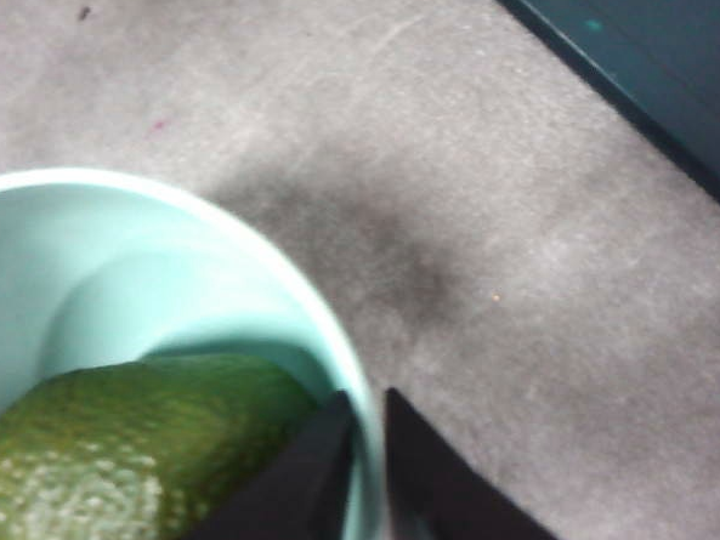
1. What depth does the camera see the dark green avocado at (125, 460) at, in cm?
The dark green avocado at (125, 460) sits about 10.6 centimeters away.
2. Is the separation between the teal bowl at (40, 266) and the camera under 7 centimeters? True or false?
false
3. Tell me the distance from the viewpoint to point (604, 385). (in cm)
Its depth is about 14.0 centimeters.
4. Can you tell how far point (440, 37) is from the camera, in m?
I'd say 0.150 meters.
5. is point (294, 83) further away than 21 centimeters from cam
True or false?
false
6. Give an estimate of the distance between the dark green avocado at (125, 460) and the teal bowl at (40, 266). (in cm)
I get 6.4 centimeters.
